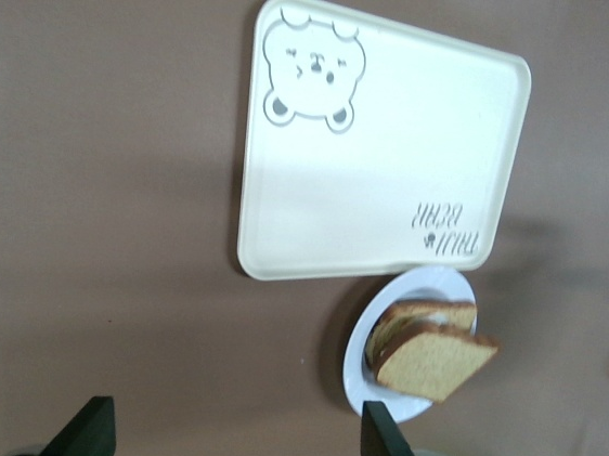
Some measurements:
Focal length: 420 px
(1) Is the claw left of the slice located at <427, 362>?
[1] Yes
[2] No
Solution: 1
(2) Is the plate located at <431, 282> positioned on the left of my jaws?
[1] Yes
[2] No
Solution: 2
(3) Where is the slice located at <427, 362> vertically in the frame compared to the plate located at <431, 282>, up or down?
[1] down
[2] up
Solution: 1
